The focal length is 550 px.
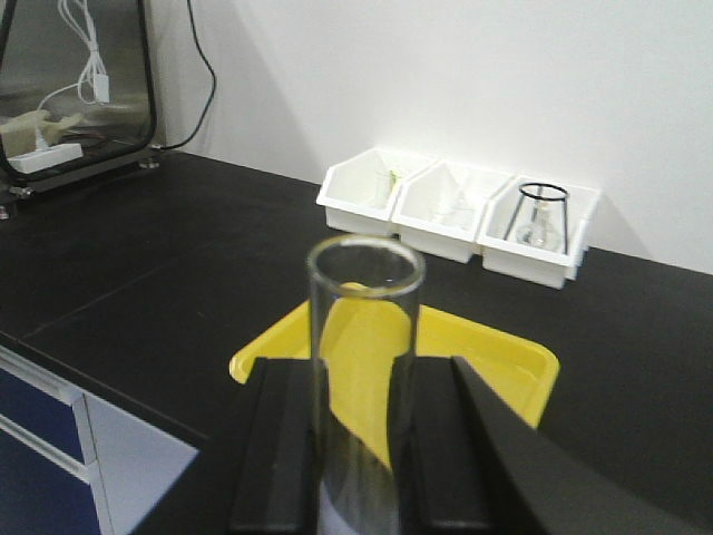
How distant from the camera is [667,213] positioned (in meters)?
0.980

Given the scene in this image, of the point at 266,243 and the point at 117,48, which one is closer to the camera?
the point at 266,243

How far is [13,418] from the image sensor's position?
0.860 m

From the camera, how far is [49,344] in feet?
2.347

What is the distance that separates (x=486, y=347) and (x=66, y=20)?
3.406 feet

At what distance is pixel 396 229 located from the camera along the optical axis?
1025mm

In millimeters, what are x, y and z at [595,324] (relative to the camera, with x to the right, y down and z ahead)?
(348, 111, 809)

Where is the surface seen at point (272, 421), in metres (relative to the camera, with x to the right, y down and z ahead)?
(-0.015, 0.030, 0.096)

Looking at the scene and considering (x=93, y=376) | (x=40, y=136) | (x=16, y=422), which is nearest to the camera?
(x=93, y=376)

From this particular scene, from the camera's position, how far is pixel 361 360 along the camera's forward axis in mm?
105

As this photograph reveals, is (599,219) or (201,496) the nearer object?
(201,496)

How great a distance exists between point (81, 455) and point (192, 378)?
0.927 feet

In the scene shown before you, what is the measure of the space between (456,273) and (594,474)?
86.4 cm

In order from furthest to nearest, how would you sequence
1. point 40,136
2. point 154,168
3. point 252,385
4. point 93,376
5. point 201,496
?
point 154,168 → point 40,136 → point 93,376 → point 252,385 → point 201,496

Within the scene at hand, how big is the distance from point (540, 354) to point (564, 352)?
0.251 ft

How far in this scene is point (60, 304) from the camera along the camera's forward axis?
800 mm

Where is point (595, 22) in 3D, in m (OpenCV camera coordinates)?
(0.399, -0.380, 0.930)

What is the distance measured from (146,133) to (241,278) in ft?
2.026

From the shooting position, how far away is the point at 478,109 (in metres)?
1.074

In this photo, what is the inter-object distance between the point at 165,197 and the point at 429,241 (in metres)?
0.589

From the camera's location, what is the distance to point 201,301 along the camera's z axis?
817mm

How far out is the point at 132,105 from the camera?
49.86 inches

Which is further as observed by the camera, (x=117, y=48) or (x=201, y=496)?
(x=117, y=48)
